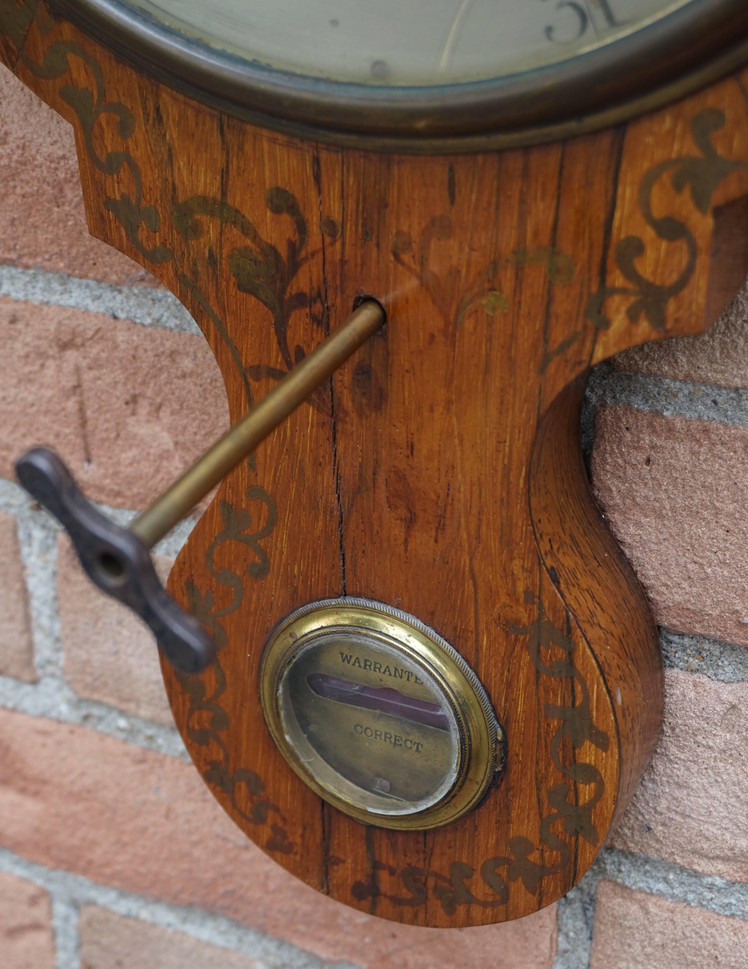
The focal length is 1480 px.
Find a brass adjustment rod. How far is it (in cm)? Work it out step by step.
Location: (135, 544)
Opposite edges: (94, 582), (376, 302)
Span in the image = √((376 − 94)² + (582 − 302)²) = 397 px
True span ≈ 7.5 cm
Depth = focal length × true span / span in the image = 1480 × 7.5 / 397 = 28.0 cm
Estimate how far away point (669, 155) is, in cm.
30.0
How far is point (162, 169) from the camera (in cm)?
34.8
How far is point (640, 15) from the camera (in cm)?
28.9
